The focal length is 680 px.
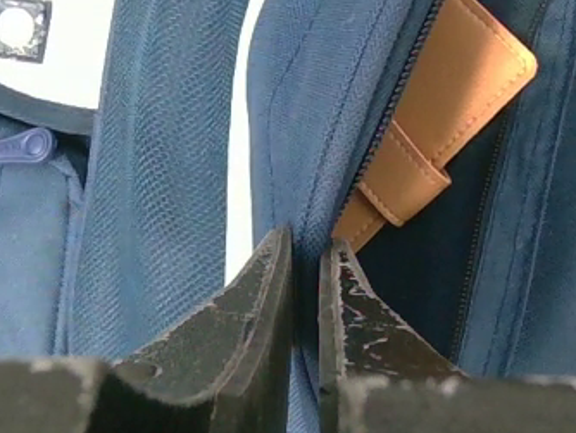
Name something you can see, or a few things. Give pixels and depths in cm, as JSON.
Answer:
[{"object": "tan leather wallet", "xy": [454, 102], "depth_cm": 19.3}]

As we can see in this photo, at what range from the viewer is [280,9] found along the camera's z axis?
0.568 ft

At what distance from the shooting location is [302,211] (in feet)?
0.469

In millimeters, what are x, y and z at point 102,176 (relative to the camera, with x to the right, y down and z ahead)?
(-60, -13, 225)

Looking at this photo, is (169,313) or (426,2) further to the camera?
(169,313)

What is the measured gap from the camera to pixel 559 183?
21.2 centimetres

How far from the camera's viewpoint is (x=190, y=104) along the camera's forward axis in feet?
0.650

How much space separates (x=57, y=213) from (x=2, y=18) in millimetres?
76

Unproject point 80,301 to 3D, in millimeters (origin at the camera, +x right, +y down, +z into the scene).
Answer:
(-70, 28, 237)

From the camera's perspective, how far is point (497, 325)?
0.710ft

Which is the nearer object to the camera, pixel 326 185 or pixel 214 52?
pixel 326 185

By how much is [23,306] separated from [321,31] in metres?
0.175

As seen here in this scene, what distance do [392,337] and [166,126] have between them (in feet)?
0.429

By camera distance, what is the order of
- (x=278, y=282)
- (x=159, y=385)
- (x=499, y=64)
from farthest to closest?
(x=499, y=64), (x=278, y=282), (x=159, y=385)

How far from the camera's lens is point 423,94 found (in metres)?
0.196

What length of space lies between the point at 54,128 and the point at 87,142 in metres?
0.014

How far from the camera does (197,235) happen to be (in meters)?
0.199

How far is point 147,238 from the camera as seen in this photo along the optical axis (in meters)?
0.206
